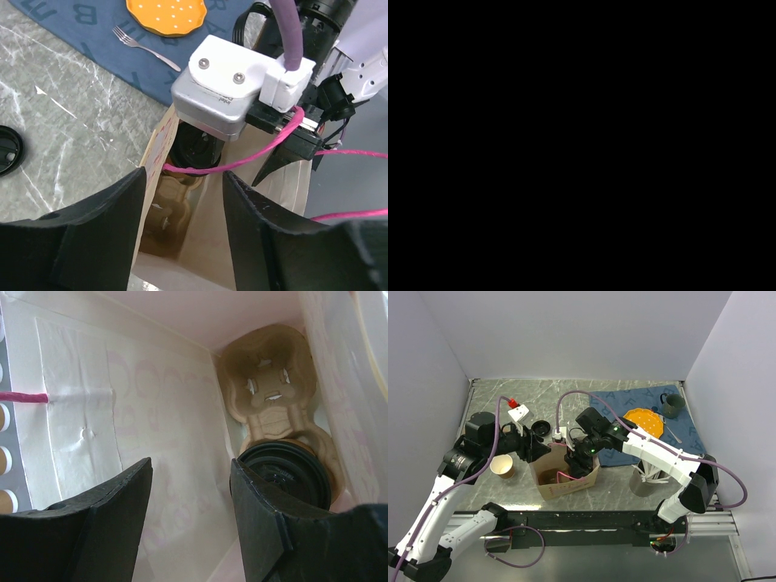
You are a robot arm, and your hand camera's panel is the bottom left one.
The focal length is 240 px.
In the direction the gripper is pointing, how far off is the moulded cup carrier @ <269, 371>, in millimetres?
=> 172 millimetres
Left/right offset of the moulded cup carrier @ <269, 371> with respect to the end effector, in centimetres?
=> Right by 9.3 centimetres
